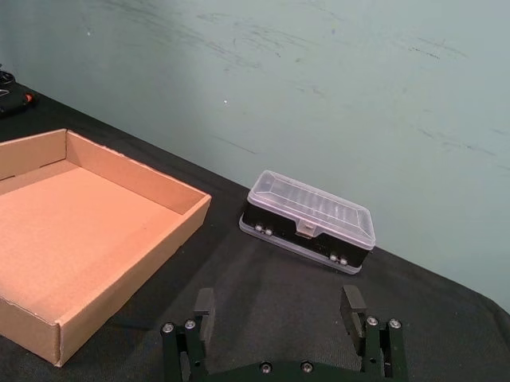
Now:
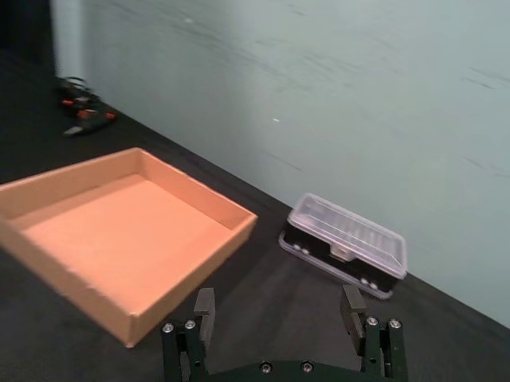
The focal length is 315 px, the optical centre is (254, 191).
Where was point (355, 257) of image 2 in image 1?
[322, 232]
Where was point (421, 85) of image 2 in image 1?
[371, 57]
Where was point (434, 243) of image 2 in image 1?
[391, 217]
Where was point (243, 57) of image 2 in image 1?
[185, 34]
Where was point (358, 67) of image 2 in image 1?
[306, 40]
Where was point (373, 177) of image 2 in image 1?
[329, 155]
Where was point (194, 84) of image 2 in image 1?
[133, 67]
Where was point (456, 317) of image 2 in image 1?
[423, 285]
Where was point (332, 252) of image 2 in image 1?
[298, 230]
